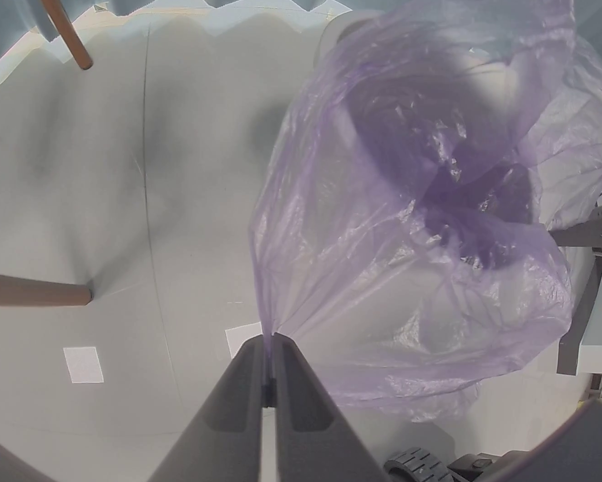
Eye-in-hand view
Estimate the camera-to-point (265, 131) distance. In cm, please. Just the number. 36.2
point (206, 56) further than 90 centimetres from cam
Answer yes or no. No.
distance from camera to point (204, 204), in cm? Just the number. 31.0
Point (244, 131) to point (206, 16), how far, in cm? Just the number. 34.9
